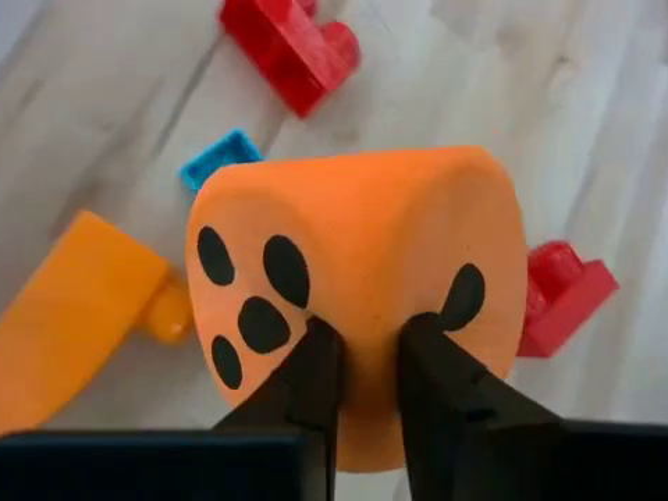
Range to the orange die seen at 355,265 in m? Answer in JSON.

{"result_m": 0.088}

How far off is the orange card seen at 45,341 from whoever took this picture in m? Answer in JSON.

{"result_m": 0.153}

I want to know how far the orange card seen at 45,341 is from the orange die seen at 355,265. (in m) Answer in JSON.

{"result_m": 0.127}

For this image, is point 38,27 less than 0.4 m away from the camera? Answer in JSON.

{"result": true}

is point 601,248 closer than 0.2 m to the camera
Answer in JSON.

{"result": false}

